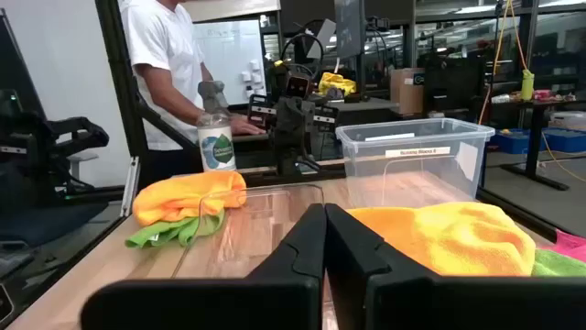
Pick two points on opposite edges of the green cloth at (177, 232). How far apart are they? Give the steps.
Actual span ~ 15.7 cm
Opposite edges: (126, 241), (220, 225)
Span in the image = sqrt((220 - 126)**2 + (241 - 225)**2) = 95 px
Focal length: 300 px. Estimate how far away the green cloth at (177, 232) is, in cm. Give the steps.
Distance from the camera = focal length * actual span / span in the image = 300 * 15.7 / 95 = 49.6 cm
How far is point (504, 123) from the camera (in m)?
3.77
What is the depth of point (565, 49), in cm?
336.7
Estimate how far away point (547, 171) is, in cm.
298.6
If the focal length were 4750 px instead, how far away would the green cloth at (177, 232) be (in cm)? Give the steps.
Distance from the camera = focal length * actual span / span in the image = 4750 * 15.7 / 95 = 785.0 cm
